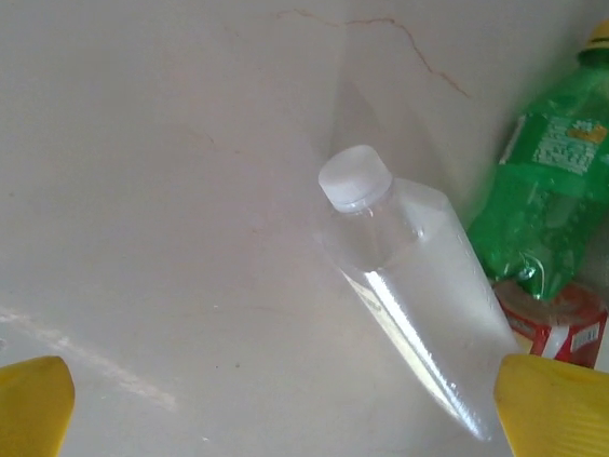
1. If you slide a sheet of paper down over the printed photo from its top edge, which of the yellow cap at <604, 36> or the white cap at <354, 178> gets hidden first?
the yellow cap
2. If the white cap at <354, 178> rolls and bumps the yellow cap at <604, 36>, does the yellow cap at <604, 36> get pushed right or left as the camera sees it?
right
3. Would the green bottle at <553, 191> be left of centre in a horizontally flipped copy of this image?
yes
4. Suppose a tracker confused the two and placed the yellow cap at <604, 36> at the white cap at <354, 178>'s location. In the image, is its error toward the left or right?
left
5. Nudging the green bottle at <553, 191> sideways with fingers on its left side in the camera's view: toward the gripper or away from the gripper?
away from the gripper
